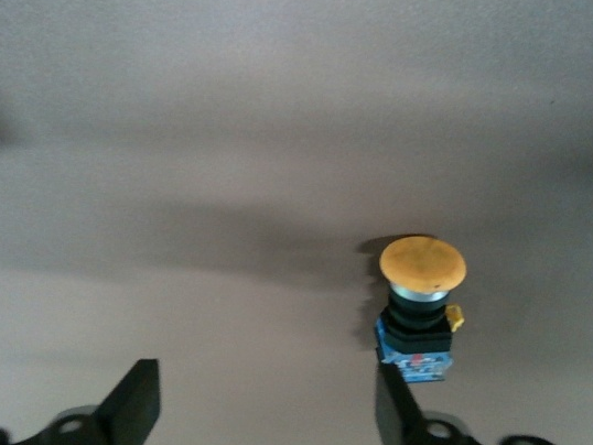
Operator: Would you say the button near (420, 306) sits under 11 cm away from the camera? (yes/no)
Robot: no
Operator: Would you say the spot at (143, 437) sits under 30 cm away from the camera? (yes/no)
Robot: yes
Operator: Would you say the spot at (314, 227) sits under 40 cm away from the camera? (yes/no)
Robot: yes
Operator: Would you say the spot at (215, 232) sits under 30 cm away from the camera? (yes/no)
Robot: yes
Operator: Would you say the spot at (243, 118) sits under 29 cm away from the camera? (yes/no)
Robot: yes
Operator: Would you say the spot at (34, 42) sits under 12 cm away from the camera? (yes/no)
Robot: no
